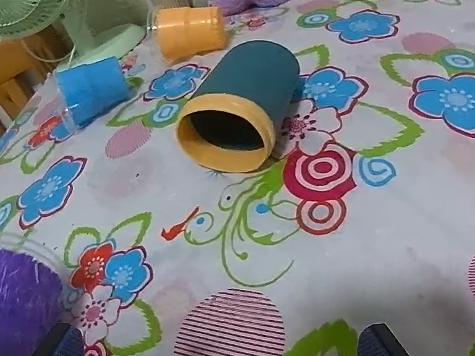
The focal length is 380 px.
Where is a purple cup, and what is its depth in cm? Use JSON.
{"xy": [4, 312], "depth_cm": 17.8}
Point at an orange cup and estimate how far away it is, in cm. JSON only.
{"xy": [189, 32], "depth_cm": 39.1}
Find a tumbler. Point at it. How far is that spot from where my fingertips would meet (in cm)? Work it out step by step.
Where the fingertips would meet: at (223, 329), depth ≈ 12.9 cm
Tumbler: at (239, 108), depth ≈ 22.2 cm
Ahead = object depth - fingertip depth = 22.2 - 12.9 = 9.3 cm
Right of the fingertips ≈ 1.0 cm
Down from the fingertips ≈ -10.7 cm
Total distance = √(ahead² + right² + down²) = √(9.3² + 1.0² + (-10.7)²) = 14.2 cm
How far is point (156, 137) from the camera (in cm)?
33.2
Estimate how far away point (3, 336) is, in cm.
17.5
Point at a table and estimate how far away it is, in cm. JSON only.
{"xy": [409, 198], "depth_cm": 19.9}
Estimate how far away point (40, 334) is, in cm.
19.2
